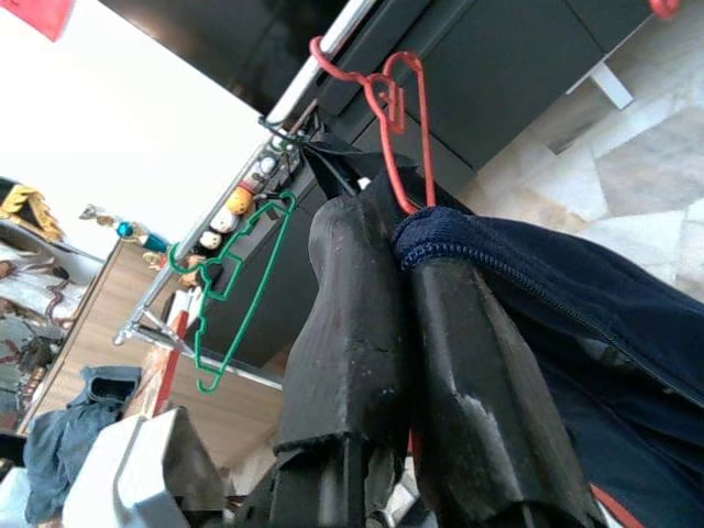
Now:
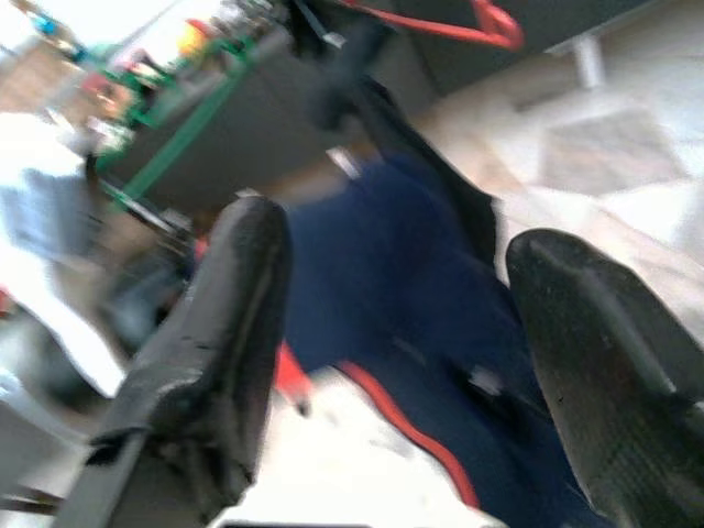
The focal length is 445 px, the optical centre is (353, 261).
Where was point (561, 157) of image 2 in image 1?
[623, 182]
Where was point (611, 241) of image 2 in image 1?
out of view
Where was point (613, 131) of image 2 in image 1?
[668, 138]
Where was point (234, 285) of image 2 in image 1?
on the gripper
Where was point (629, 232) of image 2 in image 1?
out of view
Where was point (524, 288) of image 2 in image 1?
on the gripper
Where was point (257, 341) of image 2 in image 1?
on the gripper
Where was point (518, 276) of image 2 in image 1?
on the gripper
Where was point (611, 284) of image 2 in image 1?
on the gripper
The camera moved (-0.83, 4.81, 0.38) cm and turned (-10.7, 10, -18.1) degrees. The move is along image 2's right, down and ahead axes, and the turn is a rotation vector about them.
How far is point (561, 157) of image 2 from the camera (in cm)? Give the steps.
Same point in image 1: (623, 182)
Lens distortion: small
Corrected for the turn = (623, 182) rotated by (10.7, -10, 18.1) degrees = (556, 178)
Shift in y = 178 - 157 = 21 px
Pixels from centre = 178 - 261 = -83 px
Depth = (focal length * move down - pixels from centre * move ahead) / shift = (445 * 4.81 - (-83) * 0.38) / 21 = (2140.45 - (-31.54)) / 21 = 2171.99 / 21 = 103.4 cm
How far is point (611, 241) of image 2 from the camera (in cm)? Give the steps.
Same point in image 1: out of view, so can't triangulate
Depth by eye: about 87.8 cm
